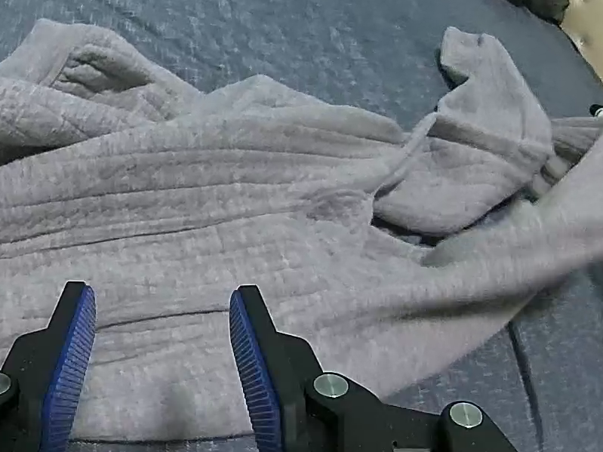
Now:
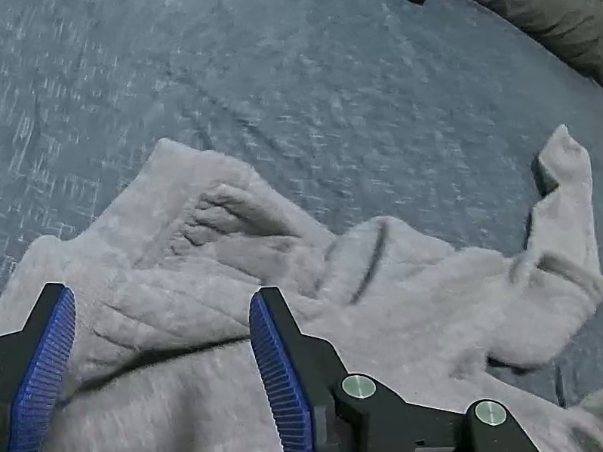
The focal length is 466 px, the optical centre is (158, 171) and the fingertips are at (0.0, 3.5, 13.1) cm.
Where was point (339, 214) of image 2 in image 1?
[216, 82]
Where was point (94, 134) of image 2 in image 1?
out of view
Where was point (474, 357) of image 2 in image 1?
[354, 201]
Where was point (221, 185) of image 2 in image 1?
[86, 45]
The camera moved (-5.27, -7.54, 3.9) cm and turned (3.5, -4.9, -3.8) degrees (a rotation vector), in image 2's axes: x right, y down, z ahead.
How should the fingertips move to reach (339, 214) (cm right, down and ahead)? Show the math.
Match in image 1: (216, 82)
Lens distortion: small
Corrected for the turn = (216, 82) rotated by (-3.5, 4.9, 3.8) degrees = (261, 115)
Parallax in y = 115 - 214 = -99 px
Pixels from centre = 115 - 171 = -56 px
Depth = (focal length × move down - pixels from centre × move ahead) / parallax = (466 × (-7.54) - (-56) × 3.9) / (-99) = (-3513.64 - (-218.4)) / (-99) = -3295.24 / (-99) = 33.3 cm
Right of the camera ≈ 13.7 cm
Down from the camera ≈ 3.2 cm
From the fingertips = (right, down, depth) - fingertips = (13.7, 3.2, 33.3) - (0.0, 3.5, 13.1) = (13.7, -0.3, 20.2) cm
Is that point where the fingertips would close? no
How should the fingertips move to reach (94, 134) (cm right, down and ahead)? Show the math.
Match in image 1: out of view, so can't triangulate
Estimated depth ≈ 31.1 cm
Right of the camera = (x - centre x) × depth / focal length = (94 - 158) × 31.1 / 466 = -4.3 cm
Down from the camera = (y - centre y) × depth / focal length = (134 - 171) × 31.1 / 466 = -2.5 cm
From the fingertips = (right, down, depth) - fingertips = (-4.3, -2.5, 31.1) - (0.0, 3.5, 13.1) = (-4.3, -6.0, 18.0) cm
Is that point where the fingertips would close? no
